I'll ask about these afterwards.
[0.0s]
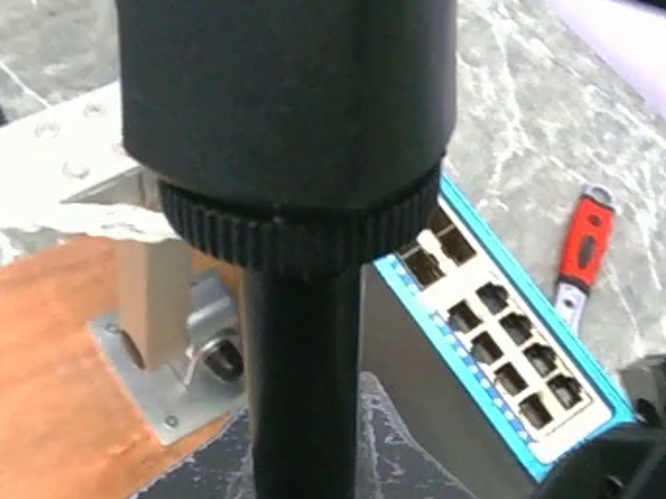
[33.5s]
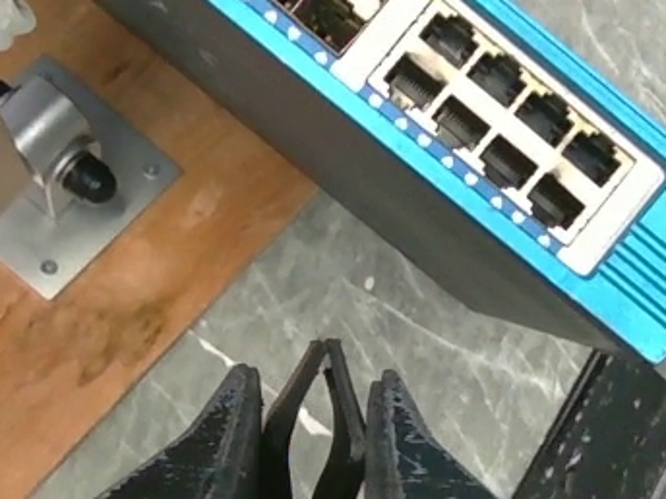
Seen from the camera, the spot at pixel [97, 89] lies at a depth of 46.4 centimetres.
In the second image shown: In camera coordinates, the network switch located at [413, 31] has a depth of 18.9 centimetres.
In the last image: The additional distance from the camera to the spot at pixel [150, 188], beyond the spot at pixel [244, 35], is 25.5 centimetres.
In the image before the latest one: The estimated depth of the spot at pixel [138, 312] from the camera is 44.5 centimetres.
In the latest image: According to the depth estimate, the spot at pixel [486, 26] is 19.0 centimetres from the camera.
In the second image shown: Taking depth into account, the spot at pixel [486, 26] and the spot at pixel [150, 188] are 29.3 centimetres apart.
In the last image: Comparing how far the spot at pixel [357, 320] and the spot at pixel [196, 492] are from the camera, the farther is the spot at pixel [357, 320].
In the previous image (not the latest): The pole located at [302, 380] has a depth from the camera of 7.9 centimetres.
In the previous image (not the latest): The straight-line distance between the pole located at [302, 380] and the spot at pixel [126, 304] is 39.2 centimetres.
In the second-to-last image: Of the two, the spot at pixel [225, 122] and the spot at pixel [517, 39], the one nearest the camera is the spot at pixel [225, 122].
